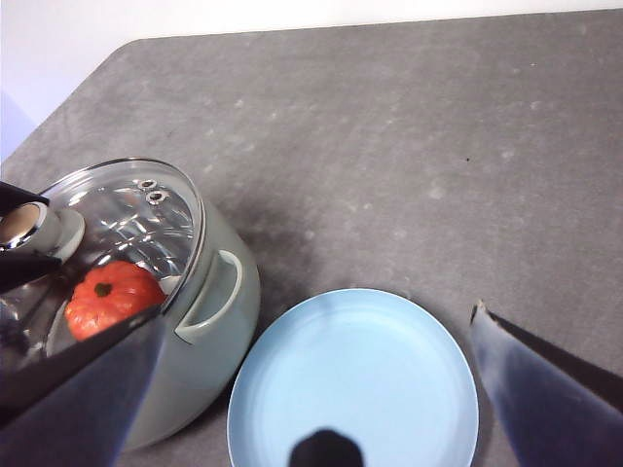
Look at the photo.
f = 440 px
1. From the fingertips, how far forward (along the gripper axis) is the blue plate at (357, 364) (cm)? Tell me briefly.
I'd say 20.1 centimetres.
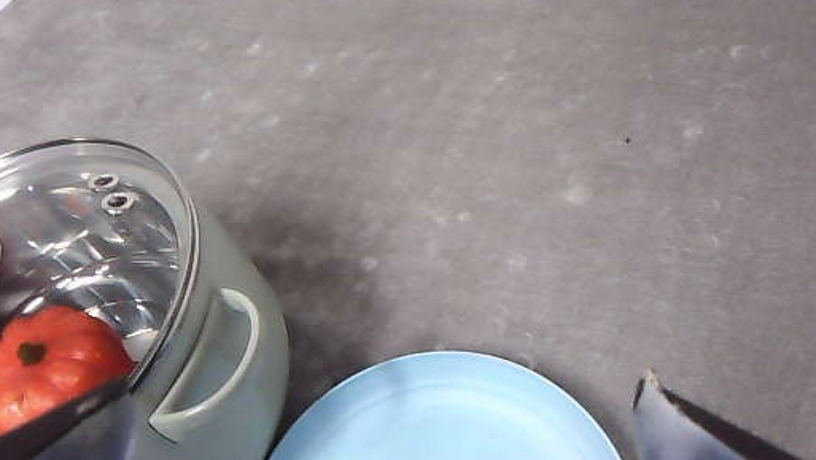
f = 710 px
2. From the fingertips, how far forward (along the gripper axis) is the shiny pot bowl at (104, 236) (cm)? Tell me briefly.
I'd say 30.7 centimetres.
